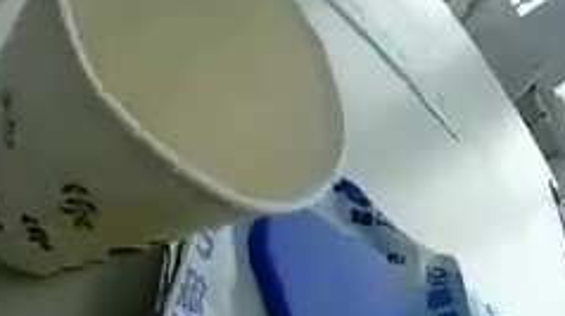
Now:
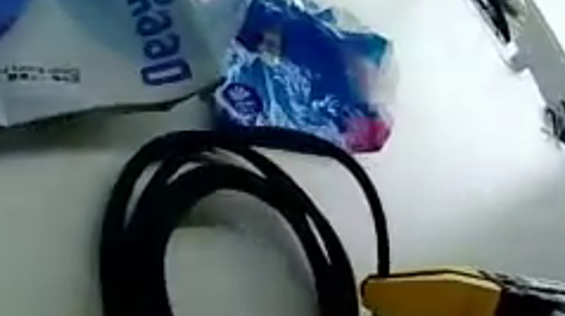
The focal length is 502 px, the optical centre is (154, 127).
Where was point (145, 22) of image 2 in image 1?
out of view
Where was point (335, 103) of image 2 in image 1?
out of view
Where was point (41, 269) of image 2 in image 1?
out of view
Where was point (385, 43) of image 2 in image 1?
out of view
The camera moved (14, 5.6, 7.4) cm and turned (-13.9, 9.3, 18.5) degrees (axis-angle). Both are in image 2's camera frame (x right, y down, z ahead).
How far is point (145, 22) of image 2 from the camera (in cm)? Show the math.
In image 1: out of view, so can't triangulate
Depth ≈ 16.9 cm
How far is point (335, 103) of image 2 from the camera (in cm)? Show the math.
In image 1: out of view, so can't triangulate
Depth ≈ 25.3 cm
